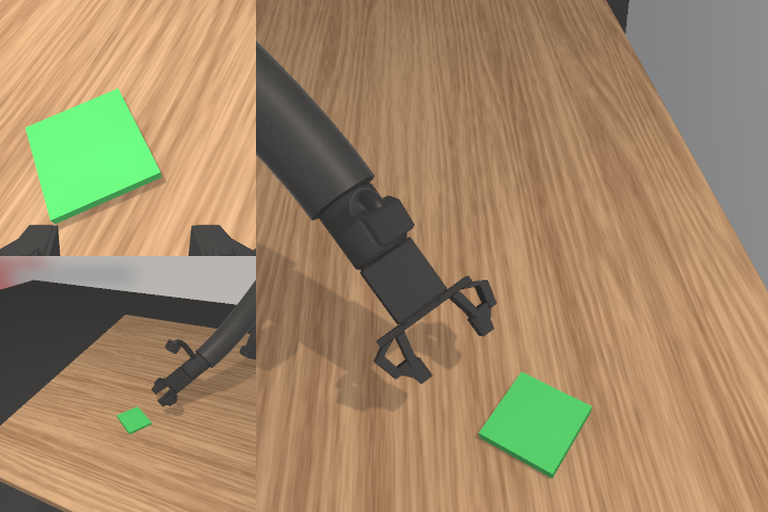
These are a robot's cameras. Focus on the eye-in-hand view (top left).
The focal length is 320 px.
Q1. Which horizontal and vertical shift centers the end effector on the tile?
A1. 2.0 cm to the left and 0.5 cm up

Q2. How far in front of the end effector tip, along its axis, is the tile?
A2. 7.9 cm

